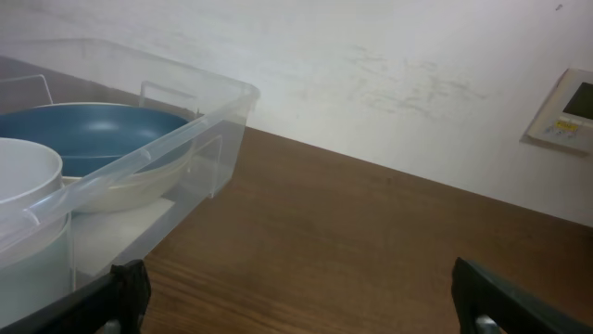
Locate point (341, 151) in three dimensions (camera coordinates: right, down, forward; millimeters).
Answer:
(101, -30, 642)

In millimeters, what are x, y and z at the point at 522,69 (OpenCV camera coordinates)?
(393, -167, 513)

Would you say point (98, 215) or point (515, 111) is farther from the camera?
point (515, 111)

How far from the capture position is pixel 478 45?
512 millimetres

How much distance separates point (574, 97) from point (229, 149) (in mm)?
571

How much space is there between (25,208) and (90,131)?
1.009 feet

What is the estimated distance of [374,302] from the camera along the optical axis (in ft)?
1.023

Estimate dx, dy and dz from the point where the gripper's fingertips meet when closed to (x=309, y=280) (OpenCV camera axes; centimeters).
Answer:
(1.6, 8.6, 22.3)

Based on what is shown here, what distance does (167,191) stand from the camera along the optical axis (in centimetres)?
34.2

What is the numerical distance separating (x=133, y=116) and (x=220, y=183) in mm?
164

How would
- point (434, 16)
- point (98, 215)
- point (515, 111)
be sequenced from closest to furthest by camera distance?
1. point (98, 215)
2. point (434, 16)
3. point (515, 111)

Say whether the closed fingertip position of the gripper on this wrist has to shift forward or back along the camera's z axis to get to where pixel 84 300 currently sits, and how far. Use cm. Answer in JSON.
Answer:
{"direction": "back", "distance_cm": 2.6}

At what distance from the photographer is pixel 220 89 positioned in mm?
437

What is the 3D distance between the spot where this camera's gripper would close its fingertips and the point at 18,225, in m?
0.142

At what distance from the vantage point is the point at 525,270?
0.421 m

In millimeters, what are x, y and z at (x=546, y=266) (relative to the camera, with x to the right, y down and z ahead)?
(375, 150, 443)

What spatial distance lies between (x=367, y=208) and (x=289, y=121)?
261 mm

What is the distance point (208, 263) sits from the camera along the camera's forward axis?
0.306 meters

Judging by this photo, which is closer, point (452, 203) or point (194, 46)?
point (452, 203)

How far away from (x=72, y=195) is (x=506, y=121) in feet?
2.152

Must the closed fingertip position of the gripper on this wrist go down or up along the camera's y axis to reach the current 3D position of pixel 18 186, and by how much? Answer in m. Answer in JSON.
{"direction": "up", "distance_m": 0.022}

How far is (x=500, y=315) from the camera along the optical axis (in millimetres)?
72

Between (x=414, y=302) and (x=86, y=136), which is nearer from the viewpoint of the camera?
(x=414, y=302)

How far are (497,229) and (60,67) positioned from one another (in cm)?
71.3

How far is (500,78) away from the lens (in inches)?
20.71

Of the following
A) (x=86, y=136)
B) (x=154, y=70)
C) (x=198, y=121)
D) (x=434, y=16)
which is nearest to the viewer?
(x=198, y=121)

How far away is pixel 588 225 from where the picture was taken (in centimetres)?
60.3
